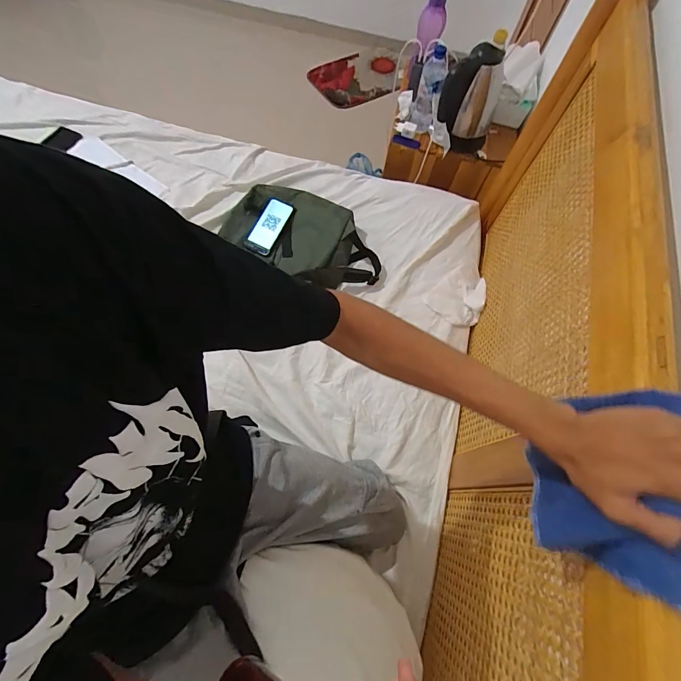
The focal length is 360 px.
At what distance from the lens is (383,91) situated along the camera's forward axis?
203.0 centimetres

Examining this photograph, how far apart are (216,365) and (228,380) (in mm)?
45

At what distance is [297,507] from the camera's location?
61.1 cm

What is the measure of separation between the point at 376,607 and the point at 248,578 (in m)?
0.205

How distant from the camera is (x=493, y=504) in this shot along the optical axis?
55.2 centimetres

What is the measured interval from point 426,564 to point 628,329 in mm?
568

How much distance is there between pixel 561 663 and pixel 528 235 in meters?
0.688

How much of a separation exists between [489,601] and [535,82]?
1.303 m

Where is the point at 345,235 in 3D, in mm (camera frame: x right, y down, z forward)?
(13, -273, 937)

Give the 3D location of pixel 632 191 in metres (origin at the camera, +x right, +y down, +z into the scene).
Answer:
(0.347, -0.177, 0.427)

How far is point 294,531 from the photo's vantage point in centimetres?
59.9

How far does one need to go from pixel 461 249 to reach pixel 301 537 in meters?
0.791

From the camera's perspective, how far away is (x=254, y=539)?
582 millimetres

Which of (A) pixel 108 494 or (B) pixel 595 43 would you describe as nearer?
(A) pixel 108 494

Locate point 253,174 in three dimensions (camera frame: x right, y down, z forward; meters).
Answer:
(-0.264, -0.505, 1.094)

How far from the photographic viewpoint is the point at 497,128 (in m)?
1.133

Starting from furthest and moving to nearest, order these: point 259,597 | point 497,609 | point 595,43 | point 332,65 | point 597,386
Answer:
point 332,65, point 595,43, point 259,597, point 497,609, point 597,386

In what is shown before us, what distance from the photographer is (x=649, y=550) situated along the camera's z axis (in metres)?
0.268

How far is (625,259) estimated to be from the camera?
1.353 ft

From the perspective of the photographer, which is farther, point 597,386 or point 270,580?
point 270,580

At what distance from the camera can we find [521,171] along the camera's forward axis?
89.8 cm

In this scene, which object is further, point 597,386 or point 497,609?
point 497,609

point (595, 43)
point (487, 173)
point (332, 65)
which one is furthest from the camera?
point (332, 65)
